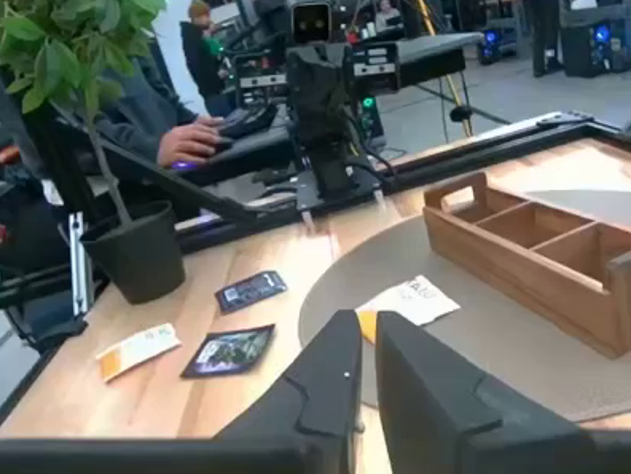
How much more forward travel do the fingers need to be level with the wooden tray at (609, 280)? Answer in centimetres. Round it. 19 cm
The wooden tray on the left side of the tool? no
